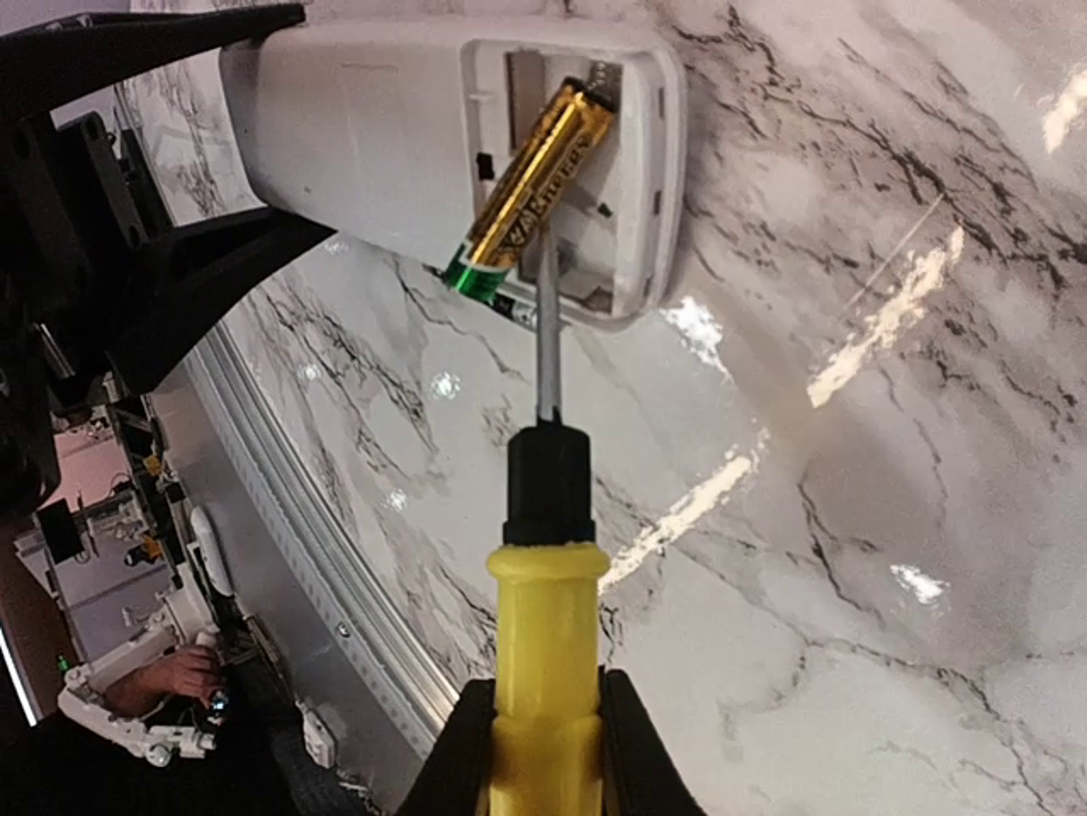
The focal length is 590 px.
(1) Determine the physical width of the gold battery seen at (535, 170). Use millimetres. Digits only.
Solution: 10
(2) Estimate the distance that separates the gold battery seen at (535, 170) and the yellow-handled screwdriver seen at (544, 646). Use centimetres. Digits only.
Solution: 7.2
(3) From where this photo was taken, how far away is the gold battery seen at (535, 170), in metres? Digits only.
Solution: 0.090
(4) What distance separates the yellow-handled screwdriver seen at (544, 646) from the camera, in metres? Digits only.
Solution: 0.077
